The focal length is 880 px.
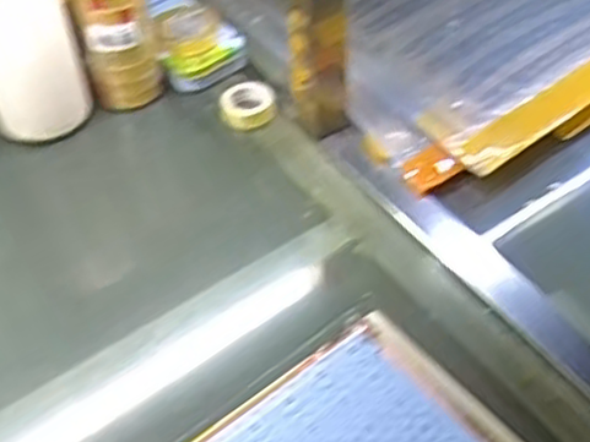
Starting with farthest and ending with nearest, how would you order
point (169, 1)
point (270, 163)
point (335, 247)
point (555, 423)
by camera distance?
point (169, 1), point (270, 163), point (335, 247), point (555, 423)

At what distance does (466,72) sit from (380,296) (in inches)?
8.49

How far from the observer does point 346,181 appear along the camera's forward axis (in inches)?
24.67

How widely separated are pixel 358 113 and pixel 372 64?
0.050m

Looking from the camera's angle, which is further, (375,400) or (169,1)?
(169,1)

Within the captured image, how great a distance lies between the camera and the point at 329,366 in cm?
51.5

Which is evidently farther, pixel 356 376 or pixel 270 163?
pixel 270 163

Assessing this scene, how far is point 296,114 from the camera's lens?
2.161ft

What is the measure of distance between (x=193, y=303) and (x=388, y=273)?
12.5cm

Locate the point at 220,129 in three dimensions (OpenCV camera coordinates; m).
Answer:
(-0.056, -0.070, 0.677)

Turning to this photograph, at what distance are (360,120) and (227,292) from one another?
0.565 ft

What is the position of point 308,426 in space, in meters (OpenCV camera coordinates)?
(0.008, 0.113, 0.494)

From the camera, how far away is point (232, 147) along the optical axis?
66.9cm

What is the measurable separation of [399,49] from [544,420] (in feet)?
1.054

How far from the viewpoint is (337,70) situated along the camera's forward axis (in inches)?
24.48

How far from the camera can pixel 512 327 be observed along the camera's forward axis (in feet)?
1.773

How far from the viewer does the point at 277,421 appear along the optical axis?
49.6 centimetres

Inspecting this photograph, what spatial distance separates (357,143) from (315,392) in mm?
215

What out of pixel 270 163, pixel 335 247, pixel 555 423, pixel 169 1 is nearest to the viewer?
pixel 555 423

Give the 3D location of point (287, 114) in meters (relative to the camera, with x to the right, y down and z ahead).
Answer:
(-0.005, -0.081, 0.665)

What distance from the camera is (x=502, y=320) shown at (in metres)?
0.543

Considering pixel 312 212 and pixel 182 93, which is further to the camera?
pixel 182 93

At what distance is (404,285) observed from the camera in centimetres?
56.8
